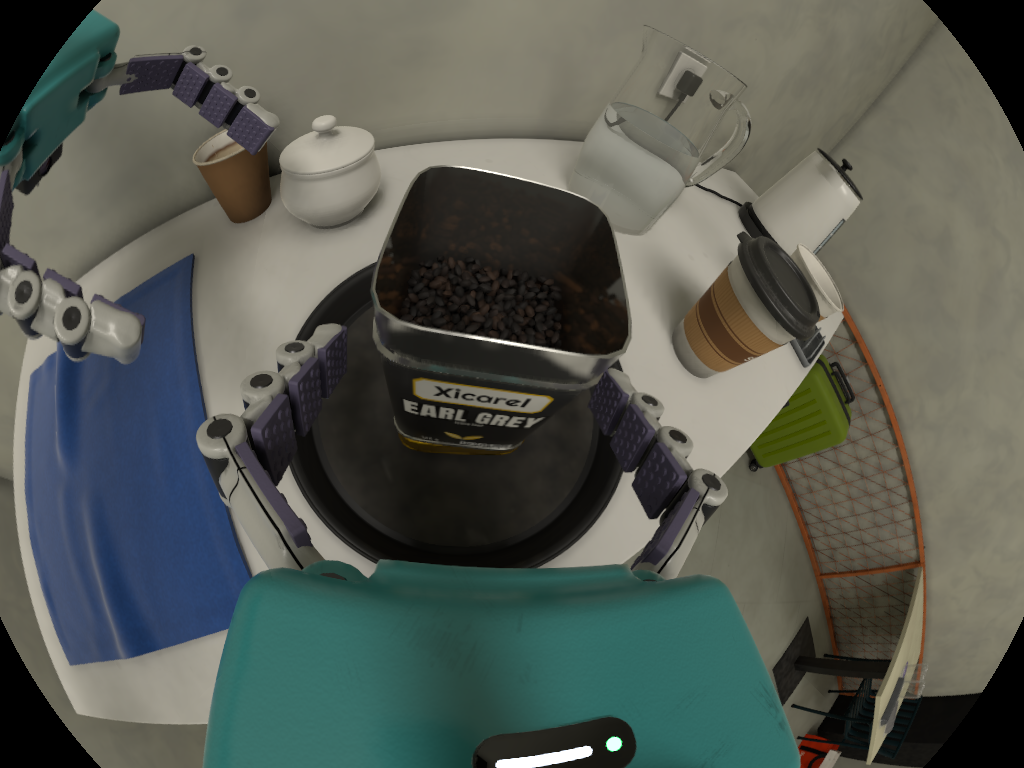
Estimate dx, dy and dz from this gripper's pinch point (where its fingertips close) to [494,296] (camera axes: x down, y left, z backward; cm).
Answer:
(-3.3, -0.8, -0.3)

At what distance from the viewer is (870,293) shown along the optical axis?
74.3cm

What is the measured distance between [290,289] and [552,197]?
206mm

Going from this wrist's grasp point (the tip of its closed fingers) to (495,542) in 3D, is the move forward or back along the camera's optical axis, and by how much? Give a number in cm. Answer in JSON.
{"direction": "forward", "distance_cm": 3.3}

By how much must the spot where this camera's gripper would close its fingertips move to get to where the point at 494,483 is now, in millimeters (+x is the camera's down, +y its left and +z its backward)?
(66, -6, -46)

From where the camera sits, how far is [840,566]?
106.4cm

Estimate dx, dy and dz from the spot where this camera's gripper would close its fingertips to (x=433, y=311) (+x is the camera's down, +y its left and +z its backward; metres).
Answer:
(-0.023, 0.016, 0.014)

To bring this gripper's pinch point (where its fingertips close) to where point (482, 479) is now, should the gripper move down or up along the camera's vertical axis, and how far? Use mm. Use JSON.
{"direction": "down", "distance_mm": 63}

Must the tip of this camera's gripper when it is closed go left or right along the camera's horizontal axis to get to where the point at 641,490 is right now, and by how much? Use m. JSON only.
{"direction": "right", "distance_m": 0.063}

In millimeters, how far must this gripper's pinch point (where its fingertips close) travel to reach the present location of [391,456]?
82

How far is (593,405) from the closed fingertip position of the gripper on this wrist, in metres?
0.06

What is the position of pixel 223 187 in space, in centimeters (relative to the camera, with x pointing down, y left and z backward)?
(-16.4, 24.0, -17.5)

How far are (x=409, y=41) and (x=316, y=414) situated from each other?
34.9 centimetres

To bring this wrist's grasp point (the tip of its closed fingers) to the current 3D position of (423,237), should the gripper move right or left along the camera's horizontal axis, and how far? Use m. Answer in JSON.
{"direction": "left", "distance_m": 0.022}

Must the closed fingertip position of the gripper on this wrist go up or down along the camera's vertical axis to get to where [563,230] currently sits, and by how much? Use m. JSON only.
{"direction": "up", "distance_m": 0.057}

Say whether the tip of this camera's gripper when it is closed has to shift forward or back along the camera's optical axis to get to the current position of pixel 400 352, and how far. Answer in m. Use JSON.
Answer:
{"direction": "back", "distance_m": 0.060}

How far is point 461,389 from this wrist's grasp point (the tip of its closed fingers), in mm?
43

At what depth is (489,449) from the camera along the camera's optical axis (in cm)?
18.1

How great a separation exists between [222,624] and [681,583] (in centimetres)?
24.0

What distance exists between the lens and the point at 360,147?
7.58 inches
